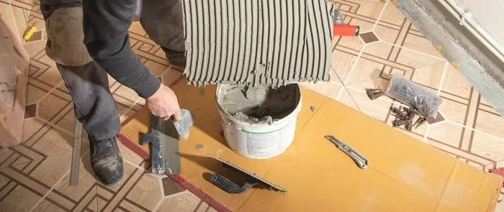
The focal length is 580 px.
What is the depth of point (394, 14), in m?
2.713
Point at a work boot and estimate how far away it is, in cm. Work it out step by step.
Position in the image: (106, 160)
Edge pixels: (99, 140), (114, 183)
Size in pixels = sqrt((114 - 99)^2 + (183 - 140)^2) = 46 px
Actual size ≈ 16.1 cm
Depth = focal length * actual size / size in pixels = 580 * 16.1 / 46 = 203.0 cm
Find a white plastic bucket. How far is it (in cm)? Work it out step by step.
Position in the image: (258, 132)
Edge pixels: (222, 127), (293, 137)
Size in pixels = sqrt((293 - 222)^2 + (137 - 127)^2) = 72 px
Actual size ≈ 23.9 cm
Depth = focal length * actual size / size in pixels = 580 * 23.9 / 72 = 192.5 cm
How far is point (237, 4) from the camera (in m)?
1.733
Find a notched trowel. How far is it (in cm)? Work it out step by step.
Position in the image: (248, 180)
Edge pixels: (212, 174), (286, 190)
Size in pixels = sqrt((286 - 212)^2 + (190 - 174)^2) = 76 px
Actual size ≈ 25.6 cm
Depth = focal length * actual size / size in pixels = 580 * 25.6 / 76 = 195.4 cm
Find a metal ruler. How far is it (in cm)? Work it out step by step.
Position in the image: (75, 154)
Edge pixels: (73, 185), (78, 120)
Size in pixels = sqrt((78 - 73)^2 + (185 - 120)^2) = 65 px
Actual size ≈ 23.9 cm
Depth = focal length * actual size / size in pixels = 580 * 23.9 / 65 = 213.3 cm
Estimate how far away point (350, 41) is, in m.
2.555
